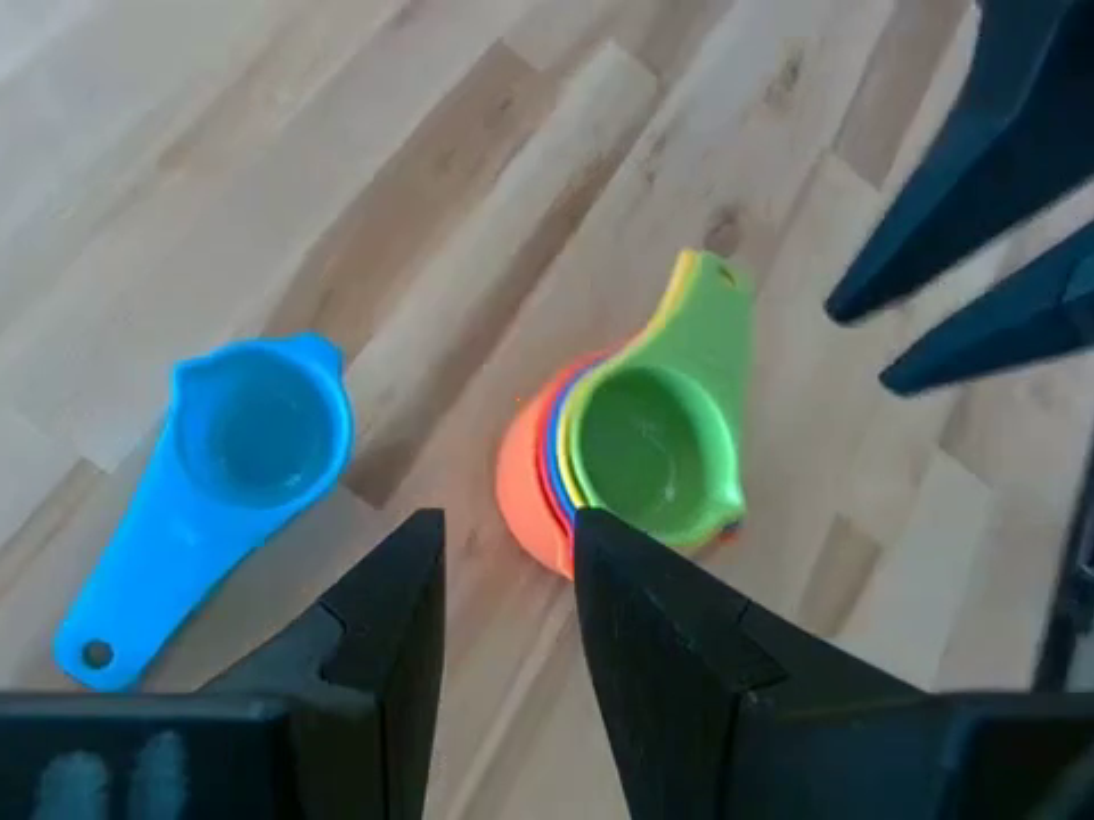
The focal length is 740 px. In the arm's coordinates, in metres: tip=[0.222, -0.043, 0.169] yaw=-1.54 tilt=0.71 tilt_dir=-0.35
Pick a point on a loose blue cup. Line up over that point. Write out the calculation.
Loose blue cup: pixel (231, 456)
Where the gripper would land: (331, 607)
Gap right in the image ≈ -0.040 m
Gap up in the image ≈ 0.053 m
Image right, in the arm's axes = (cos(yaw), sin(yaw)) = (cos(-1.54), sin(-1.54)) = (0.031, -1.000)
Image up, in the arm's axes = (-sin(yaw), cos(yaw)) = (1.000, 0.031)
Move = gap right × image right + gap up × image up = -0.040 × (0.031, -1.000) + 0.053 × (1.000, 0.031) = (0.052, 0.042) m
Target = tip + move = (0.222, -0.043) + (0.052, 0.042) = (0.274, -0.001) m
Distance to move = √(0.052² + 0.042²) = 0.067 m
Already lined up (within 0.02 m)? 0.067 ≥ 0.02, so no
